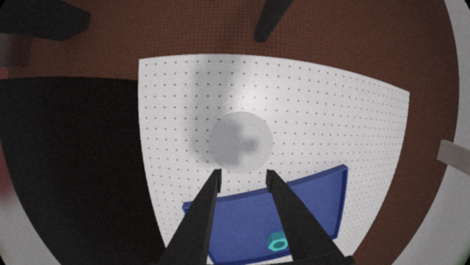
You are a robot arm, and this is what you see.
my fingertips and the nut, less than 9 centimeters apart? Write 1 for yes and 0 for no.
0
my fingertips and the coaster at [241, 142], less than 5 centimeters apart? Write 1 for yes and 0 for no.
0
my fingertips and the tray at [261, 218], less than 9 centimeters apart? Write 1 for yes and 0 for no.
0
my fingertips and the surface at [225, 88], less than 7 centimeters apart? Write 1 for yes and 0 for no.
0
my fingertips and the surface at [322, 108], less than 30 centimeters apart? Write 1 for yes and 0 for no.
1
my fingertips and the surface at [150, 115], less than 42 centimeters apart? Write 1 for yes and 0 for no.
1
